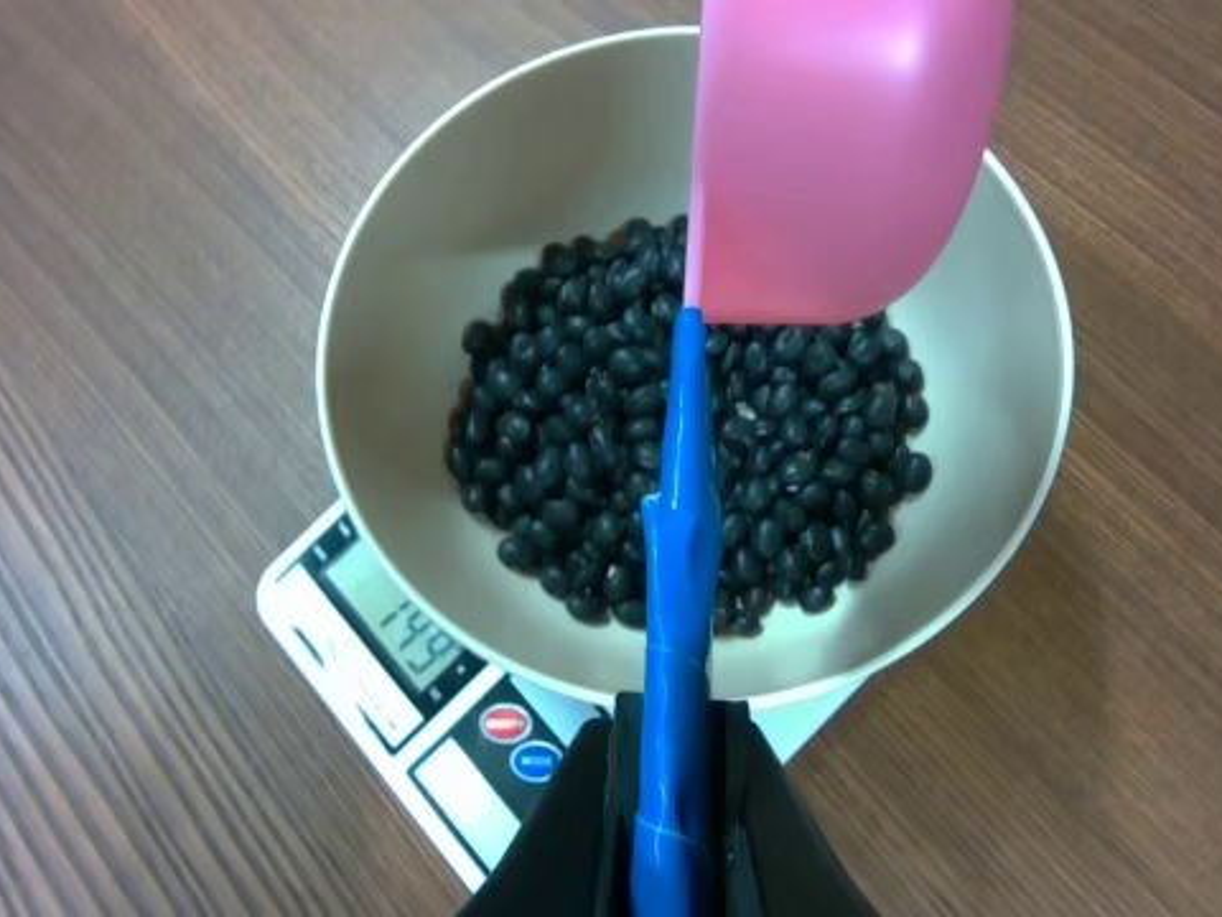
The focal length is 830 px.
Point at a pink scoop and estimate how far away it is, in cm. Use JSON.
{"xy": [846, 85], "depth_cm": 8.4}
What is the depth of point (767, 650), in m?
0.210
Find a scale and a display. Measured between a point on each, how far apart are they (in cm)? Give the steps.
Scale: pixel (462, 729), depth: about 24.0 cm
Display: pixel (421, 648), depth: about 25.0 cm
Difference across the image: about 2.6 cm
Depth difference = 25.0 - 24.0 = 1.0 cm
Total distance = sqrt(difference across the image^2 + depth difference^2) = sqrt(2.6^2 + 1.0^2) = 2.8 cm
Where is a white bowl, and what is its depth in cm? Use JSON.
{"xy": [551, 156], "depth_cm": 22.9}
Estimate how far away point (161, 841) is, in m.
0.253
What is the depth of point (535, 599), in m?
0.215
